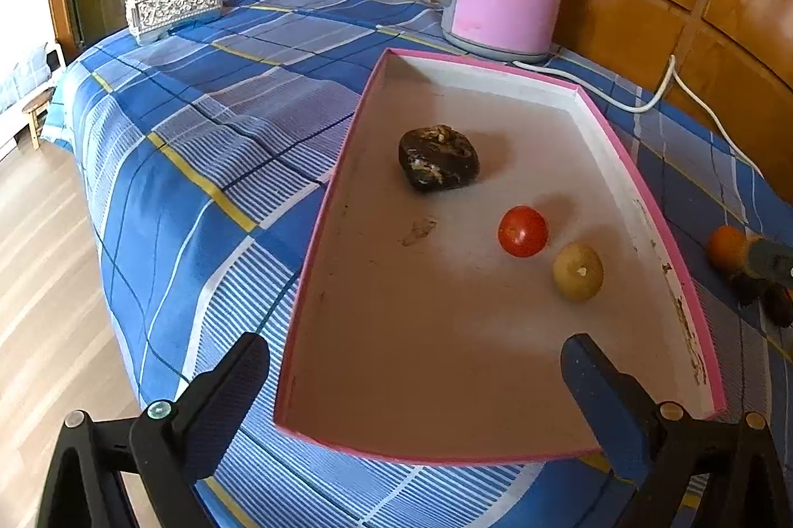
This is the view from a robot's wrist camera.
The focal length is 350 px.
Suppose the dark lumpy fruit at [438, 157] is moved to where the pale yellow-brown round fruit at [577, 271] now sits. Which way does it go in the image, right or left? Answer in JSON.
=> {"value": "right"}
Would the red tomato at [523, 231] sit on the right once the photo is rotated through 180 degrees? Answer in JSON.
=> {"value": "no"}
If this photo were placed immediately to the left of another photo, would the red tomato at [523, 231] be closer to the join than to this photo's outer edge? Answer in JSON.
=> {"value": "yes"}
